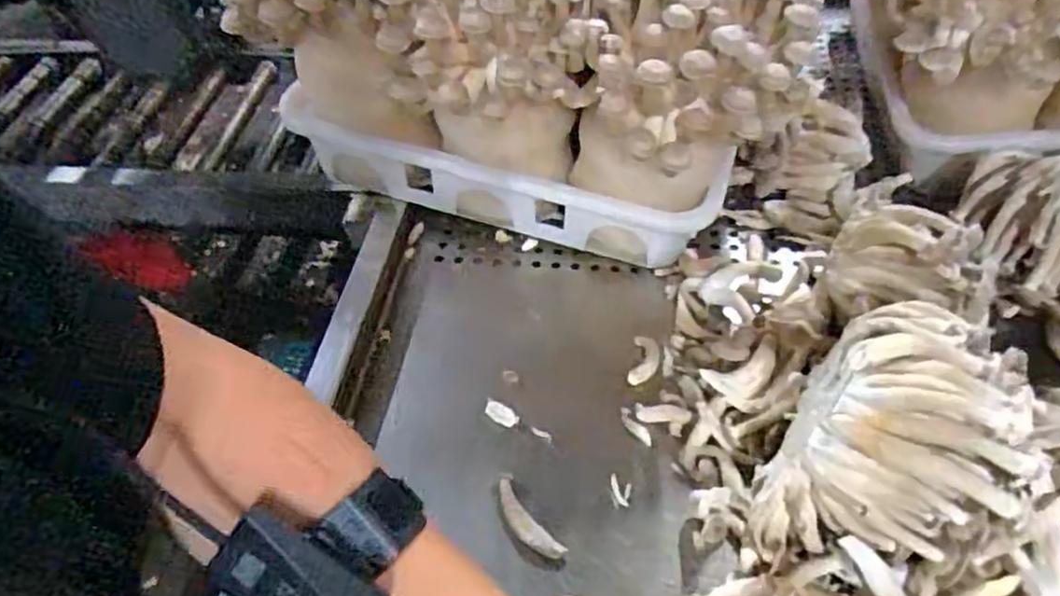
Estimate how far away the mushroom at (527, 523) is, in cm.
53.2
